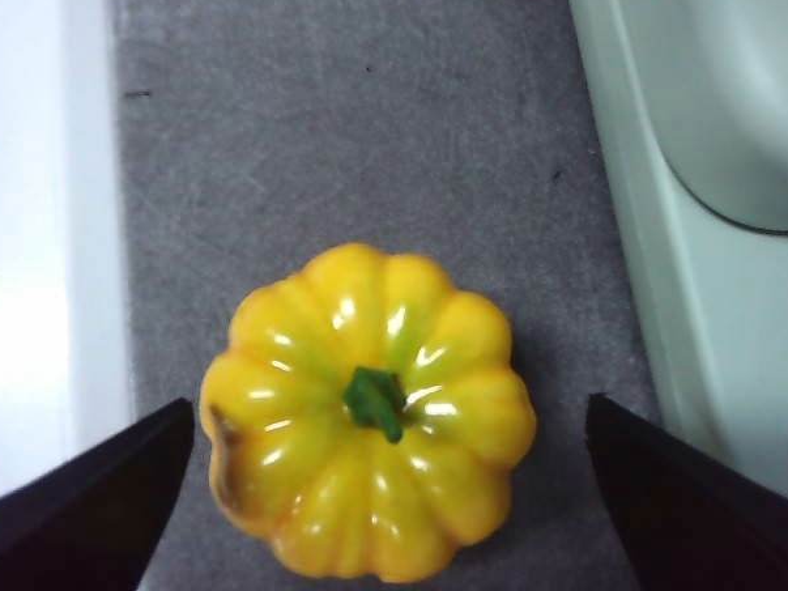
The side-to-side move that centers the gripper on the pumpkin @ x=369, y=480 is 0.005 m to the left.
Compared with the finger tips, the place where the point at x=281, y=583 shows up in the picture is lower.
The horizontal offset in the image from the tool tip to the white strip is 0.114 m to the left.
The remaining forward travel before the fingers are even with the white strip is 0.067 m.
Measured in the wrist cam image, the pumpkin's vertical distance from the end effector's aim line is 0.005 m down.
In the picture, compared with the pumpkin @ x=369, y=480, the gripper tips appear higher.
